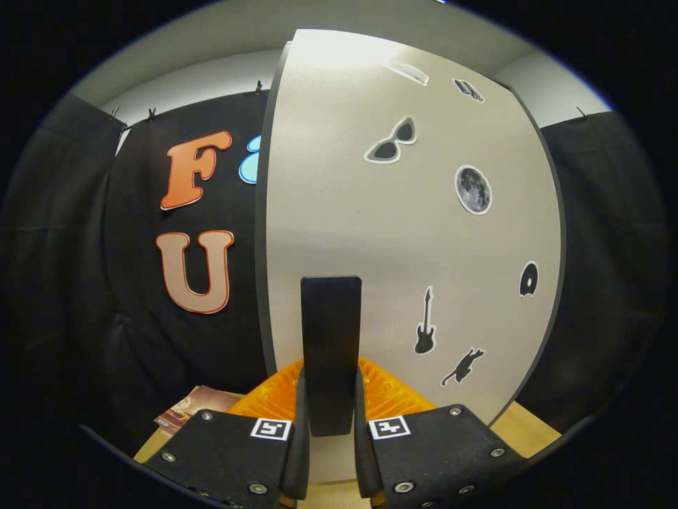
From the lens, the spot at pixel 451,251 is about 6.4 inches away.
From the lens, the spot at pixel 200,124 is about 27.2 inches away.
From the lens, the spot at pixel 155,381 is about 26.6 inches away.
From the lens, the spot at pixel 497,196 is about 6.7 inches away.
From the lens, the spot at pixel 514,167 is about 6.8 inches away.
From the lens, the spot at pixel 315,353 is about 4.4 inches away.
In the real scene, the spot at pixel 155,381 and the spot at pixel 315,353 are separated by 47.8 inches, point to point.
